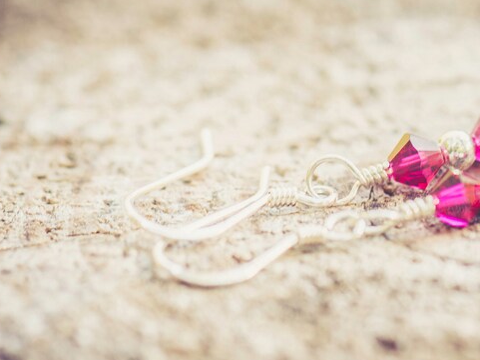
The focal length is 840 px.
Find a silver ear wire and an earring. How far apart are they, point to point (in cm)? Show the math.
Silver ear wire: at (298, 237), depth ≈ 7.9 cm
Earring: at (437, 203), depth ≈ 8.2 cm
Difference in the image plane ≈ 1.4 cm
Depth difference = 8.2 - 7.9 = 0.3 cm
Straight-line distance = √(difference in the image plane² + depth difference²) = √(1.4² + 0.3²) = 1.4 cm
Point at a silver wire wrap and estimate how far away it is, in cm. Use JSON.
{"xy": [356, 171], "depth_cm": 8.7}
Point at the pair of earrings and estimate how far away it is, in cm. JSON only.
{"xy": [411, 165], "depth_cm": 8.8}
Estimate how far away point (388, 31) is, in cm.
11.9
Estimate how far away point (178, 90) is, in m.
0.107
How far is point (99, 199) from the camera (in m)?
0.087
